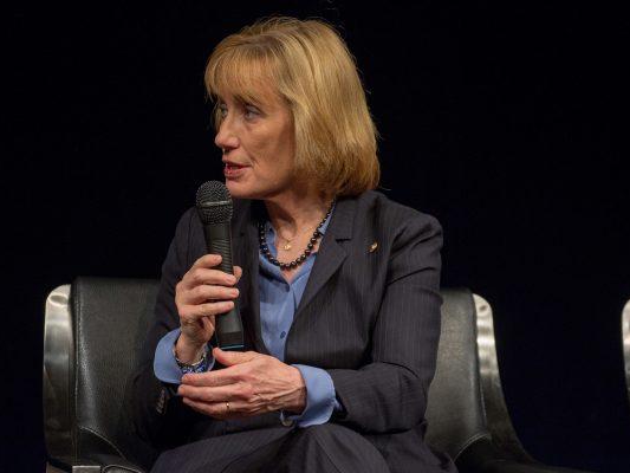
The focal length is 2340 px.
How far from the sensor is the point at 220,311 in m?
3.53

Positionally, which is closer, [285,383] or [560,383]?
[285,383]

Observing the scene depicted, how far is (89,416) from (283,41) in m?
0.87

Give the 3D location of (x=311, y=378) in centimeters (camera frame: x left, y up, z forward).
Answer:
(1, -23, 374)

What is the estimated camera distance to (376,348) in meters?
4.11

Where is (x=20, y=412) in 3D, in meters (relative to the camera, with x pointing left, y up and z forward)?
(0.73, -0.44, 5.80)

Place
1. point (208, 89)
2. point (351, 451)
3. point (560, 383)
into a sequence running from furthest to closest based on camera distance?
point (560, 383) > point (208, 89) > point (351, 451)

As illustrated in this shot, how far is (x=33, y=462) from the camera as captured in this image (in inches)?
229

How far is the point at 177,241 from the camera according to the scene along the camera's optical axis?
450 cm

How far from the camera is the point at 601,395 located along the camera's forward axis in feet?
22.2

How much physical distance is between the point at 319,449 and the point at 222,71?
93 centimetres

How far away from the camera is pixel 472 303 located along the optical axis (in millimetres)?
5161

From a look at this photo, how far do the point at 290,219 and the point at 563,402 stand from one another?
2.45 metres

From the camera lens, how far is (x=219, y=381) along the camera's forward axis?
12.0ft

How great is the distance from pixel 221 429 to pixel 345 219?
501 mm

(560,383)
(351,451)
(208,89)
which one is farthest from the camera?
(560,383)

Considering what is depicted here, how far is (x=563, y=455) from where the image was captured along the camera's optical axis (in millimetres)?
6708

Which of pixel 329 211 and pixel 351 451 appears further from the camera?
pixel 329 211

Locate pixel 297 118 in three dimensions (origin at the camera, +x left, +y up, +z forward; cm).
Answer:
(3, 21, 421)

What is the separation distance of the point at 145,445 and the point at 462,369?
0.77 metres

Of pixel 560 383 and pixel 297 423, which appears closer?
pixel 297 423

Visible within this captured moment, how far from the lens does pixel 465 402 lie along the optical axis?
16.5 feet

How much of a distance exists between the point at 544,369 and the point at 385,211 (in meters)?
2.40
